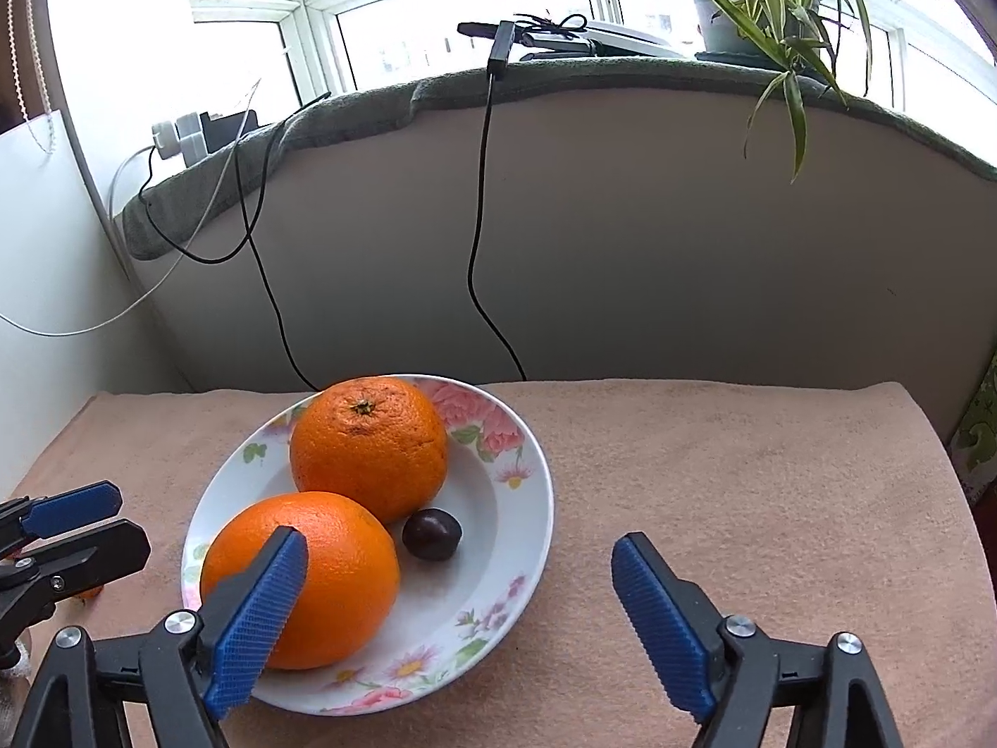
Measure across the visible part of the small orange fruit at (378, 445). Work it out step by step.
Physical size ≈ 6.9 cm
Edges: (301, 415), (446, 472)
Apparent size = sqrt((446 - 301)^2 + (472 - 415)^2) = 156 px
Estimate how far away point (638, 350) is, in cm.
37.7
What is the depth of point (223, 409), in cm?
31.8
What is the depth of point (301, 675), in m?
0.134
